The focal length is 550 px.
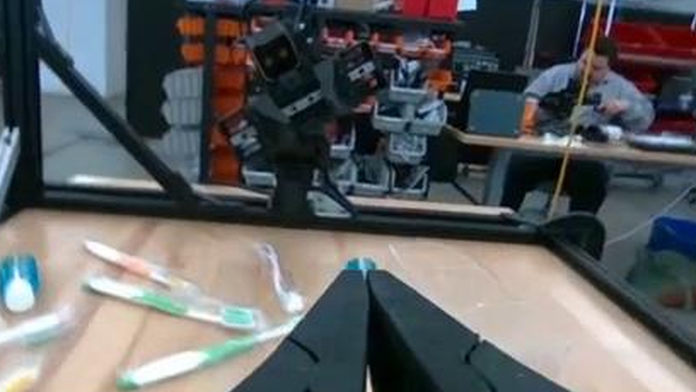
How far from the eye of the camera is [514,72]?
92.49 inches

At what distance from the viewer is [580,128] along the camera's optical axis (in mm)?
2582

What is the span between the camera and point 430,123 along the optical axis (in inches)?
90.92

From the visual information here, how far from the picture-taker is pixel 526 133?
2457mm

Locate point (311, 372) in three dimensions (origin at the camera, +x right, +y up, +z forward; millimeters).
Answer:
(-4, -21, 65)

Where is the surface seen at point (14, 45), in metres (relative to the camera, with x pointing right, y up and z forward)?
(-0.412, 0.187, 0.651)

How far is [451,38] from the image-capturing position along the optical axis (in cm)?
234.7

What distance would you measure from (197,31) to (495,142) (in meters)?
1.504

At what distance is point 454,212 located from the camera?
864mm

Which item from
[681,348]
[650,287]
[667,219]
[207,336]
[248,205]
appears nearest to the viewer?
[207,336]

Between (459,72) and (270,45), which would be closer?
(270,45)

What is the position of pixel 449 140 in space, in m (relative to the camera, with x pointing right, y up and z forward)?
(0.426, 0.235, 2.383)

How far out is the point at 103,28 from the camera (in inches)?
173.00

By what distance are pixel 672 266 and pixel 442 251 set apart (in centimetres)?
266.0

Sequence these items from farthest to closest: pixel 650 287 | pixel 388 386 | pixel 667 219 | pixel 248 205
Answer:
pixel 667 219 > pixel 650 287 > pixel 248 205 > pixel 388 386

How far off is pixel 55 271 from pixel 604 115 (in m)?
2.707

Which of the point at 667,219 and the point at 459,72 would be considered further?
the point at 667,219

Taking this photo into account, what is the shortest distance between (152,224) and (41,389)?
356mm

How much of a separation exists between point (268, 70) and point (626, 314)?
0.465 meters

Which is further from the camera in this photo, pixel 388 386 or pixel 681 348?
pixel 681 348

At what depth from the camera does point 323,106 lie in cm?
58.4

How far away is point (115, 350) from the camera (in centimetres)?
42.7

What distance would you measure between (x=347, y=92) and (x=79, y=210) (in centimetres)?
40.7
